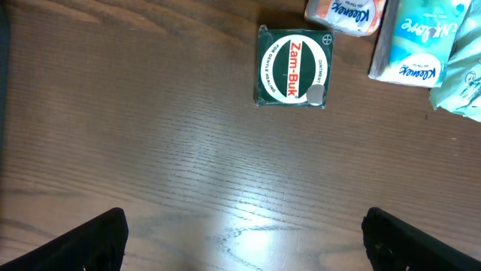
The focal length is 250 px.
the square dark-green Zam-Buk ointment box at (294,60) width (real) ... 0.060 m
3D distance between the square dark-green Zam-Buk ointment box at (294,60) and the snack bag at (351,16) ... 0.052 m
